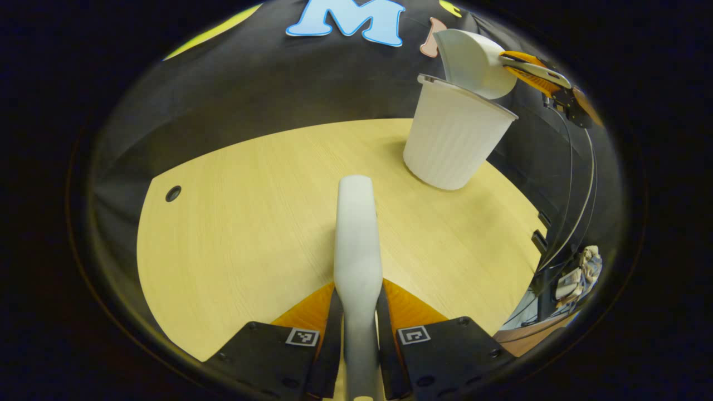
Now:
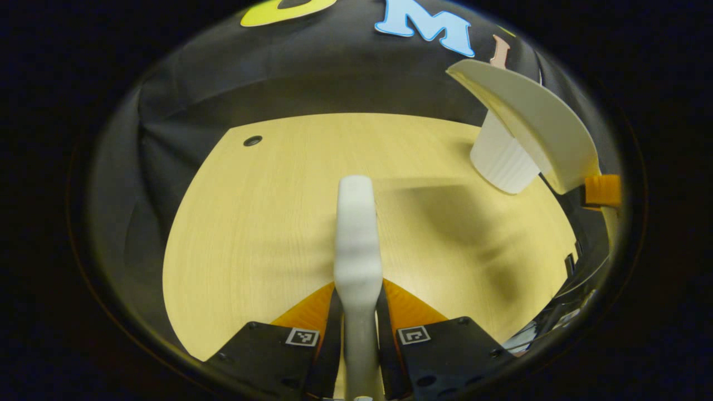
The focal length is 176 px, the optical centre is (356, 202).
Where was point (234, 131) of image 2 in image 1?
[157, 180]
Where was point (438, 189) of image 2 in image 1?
hidden
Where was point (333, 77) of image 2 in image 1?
[239, 99]
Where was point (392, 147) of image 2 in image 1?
[313, 170]
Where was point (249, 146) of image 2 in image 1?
[174, 198]
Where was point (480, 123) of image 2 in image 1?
[412, 114]
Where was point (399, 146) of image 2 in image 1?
[321, 166]
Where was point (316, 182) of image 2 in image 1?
[238, 235]
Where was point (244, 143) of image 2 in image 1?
[170, 196]
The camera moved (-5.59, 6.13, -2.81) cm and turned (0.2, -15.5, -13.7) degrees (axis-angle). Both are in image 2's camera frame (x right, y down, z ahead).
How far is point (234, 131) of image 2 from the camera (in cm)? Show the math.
Same point in image 1: (157, 180)
Lens distortion: too large to triangulate
Depth by eye: about 41.0 cm
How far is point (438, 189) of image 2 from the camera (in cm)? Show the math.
Same point in image 1: hidden, so can't triangulate
Depth by eye: about 30.2 cm
